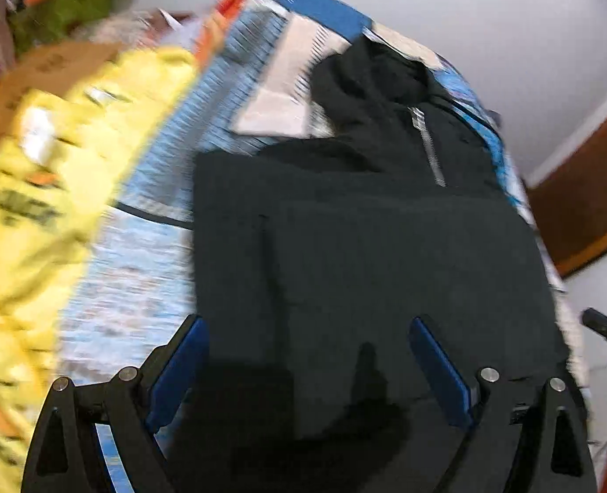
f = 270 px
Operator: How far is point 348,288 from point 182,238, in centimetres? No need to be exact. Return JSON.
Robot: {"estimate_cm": 14}
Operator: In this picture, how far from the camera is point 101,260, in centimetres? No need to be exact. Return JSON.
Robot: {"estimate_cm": 17}
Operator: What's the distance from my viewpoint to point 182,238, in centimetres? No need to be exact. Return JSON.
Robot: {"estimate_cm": 21}
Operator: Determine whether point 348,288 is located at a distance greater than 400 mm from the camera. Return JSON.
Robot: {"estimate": false}
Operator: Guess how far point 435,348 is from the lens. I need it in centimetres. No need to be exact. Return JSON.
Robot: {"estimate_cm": 9}
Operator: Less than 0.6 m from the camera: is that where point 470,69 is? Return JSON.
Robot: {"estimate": false}
